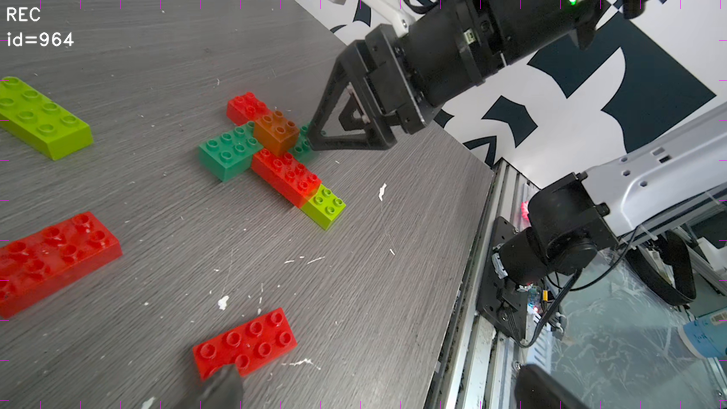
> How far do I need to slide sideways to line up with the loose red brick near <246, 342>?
Left: 9.1 centimetres.
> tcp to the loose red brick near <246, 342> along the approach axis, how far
8.5 centimetres.
